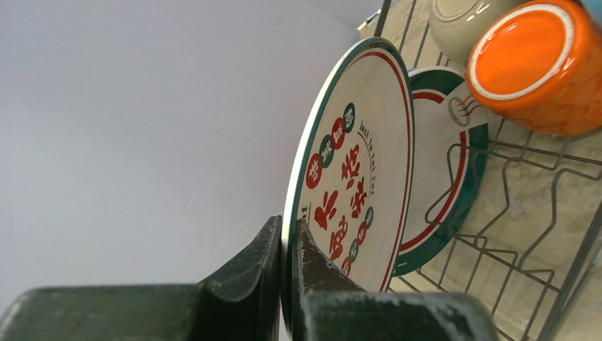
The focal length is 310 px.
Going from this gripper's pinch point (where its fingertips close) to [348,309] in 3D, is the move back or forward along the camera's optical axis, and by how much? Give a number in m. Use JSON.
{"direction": "back", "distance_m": 0.117}

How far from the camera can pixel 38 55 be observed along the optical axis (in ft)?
1.087

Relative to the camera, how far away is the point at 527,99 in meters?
0.220

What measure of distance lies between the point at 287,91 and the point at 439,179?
0.911 feet

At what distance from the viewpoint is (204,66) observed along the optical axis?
42.8 centimetres

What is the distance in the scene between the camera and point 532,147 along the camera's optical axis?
0.306 meters

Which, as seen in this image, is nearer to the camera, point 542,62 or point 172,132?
point 542,62

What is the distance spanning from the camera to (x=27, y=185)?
31.0cm

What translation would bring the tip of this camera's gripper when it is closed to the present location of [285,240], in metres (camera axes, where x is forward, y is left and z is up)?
(-0.037, 0.000, 0.000)

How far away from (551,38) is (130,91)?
418mm

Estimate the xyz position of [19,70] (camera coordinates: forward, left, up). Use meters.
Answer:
(0.321, 0.302, 0.107)

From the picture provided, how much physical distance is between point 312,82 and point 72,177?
365 millimetres

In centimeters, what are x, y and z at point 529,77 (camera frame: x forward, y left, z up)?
(21.7, -16.2, 6.7)

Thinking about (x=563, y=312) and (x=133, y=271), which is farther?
(x=133, y=271)

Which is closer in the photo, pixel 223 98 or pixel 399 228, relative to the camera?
pixel 399 228

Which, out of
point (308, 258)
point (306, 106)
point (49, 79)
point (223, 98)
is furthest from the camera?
point (306, 106)

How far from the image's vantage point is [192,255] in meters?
0.381

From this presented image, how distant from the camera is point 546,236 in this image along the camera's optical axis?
11.30 inches

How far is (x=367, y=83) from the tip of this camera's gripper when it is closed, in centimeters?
9.1

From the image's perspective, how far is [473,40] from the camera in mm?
312

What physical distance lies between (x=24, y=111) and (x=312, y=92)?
374 mm

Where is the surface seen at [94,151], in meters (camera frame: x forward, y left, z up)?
(0.345, 0.239, 0.023)

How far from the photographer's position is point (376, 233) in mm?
222

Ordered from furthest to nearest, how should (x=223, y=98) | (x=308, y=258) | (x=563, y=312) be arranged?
(x=223, y=98) → (x=563, y=312) → (x=308, y=258)

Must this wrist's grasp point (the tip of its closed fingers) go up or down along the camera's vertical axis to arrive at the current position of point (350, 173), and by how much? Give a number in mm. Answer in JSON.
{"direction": "up", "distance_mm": 23}

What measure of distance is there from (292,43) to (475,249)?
1.337ft

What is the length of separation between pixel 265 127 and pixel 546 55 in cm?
34.0
